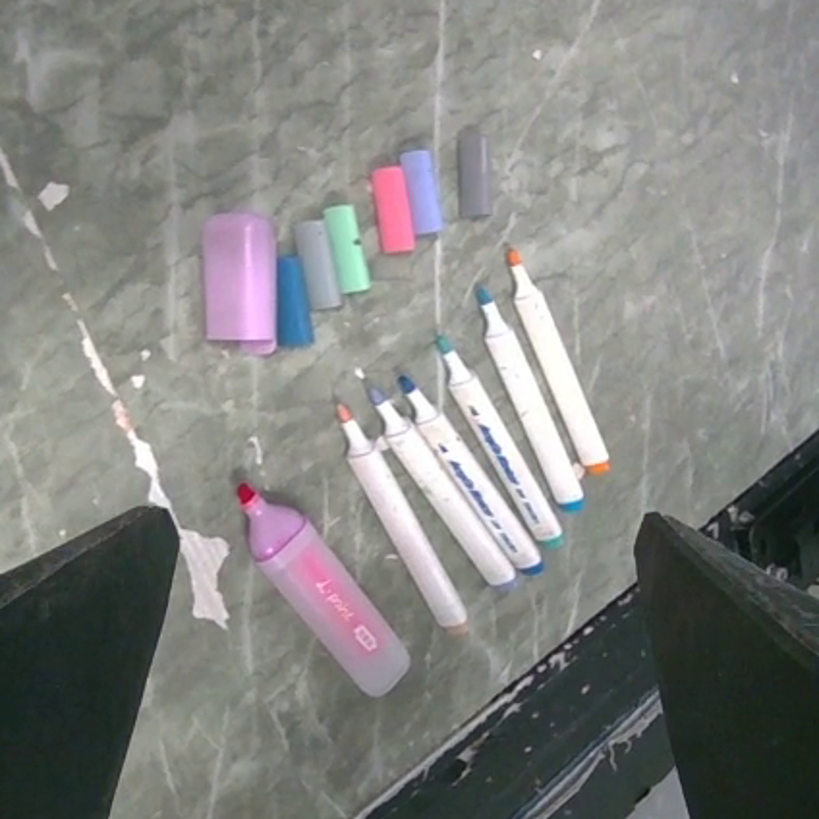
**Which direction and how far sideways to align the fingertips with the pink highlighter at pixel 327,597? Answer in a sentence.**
For the fingers to line up with the pink highlighter at pixel 327,597, the hand should shift 3.4 centimetres to the left.

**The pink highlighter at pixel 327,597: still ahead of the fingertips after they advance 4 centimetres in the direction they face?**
yep

